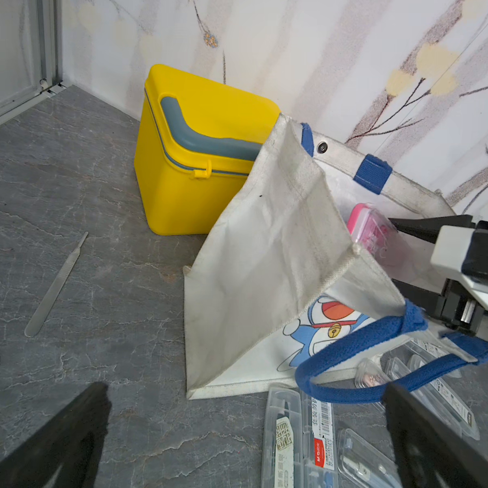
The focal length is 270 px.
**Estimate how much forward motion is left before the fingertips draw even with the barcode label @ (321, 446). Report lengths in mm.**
Estimated 112 mm.

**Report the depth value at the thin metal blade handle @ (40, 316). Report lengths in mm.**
Roughly 261 mm from the viewpoint.

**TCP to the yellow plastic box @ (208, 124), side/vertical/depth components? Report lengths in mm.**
Should be 42 mm left, 59 mm up and 265 mm forward.

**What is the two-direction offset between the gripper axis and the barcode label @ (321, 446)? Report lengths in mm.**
85 mm right and 241 mm down in the tool frame.

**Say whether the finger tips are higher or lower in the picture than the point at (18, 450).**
The finger tips are higher in the picture.

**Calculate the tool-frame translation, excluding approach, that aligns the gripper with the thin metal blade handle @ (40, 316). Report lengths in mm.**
The sideways and vertical offset from the gripper's axis to the thin metal blade handle @ (40, 316) is 197 mm left and 90 mm down.

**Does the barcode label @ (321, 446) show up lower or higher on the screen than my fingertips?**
In the 2D image, the barcode label @ (321, 446) appears lower than the fingertips.

